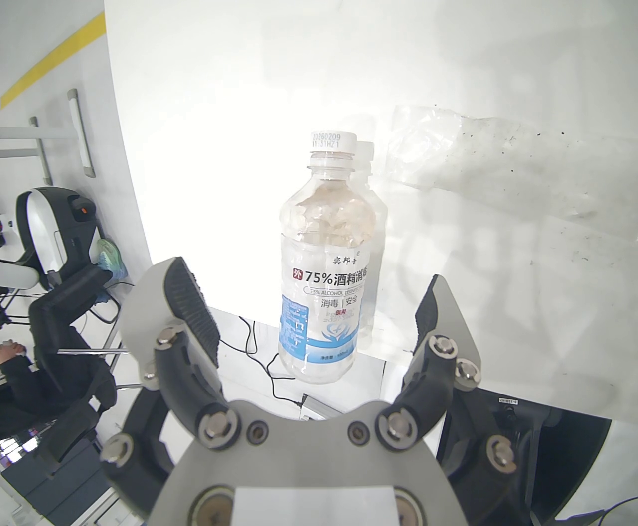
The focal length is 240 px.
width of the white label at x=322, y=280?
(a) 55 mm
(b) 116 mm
a
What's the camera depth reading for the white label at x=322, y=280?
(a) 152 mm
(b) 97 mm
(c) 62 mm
a
